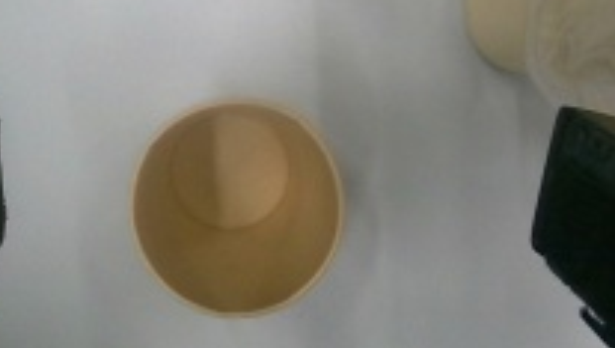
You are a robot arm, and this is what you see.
For the spot at column 239, row 209 and the point at column 580, row 132, whose distance to the camera is larger?
Answer: the spot at column 239, row 209
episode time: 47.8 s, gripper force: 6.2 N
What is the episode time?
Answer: The episode time is 47.8 s.
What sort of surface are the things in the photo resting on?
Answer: They are on a plain, pale white or grey surface.
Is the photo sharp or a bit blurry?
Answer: It is a bit soft and blurry, with little fine detail.
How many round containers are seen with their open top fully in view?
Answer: Just one
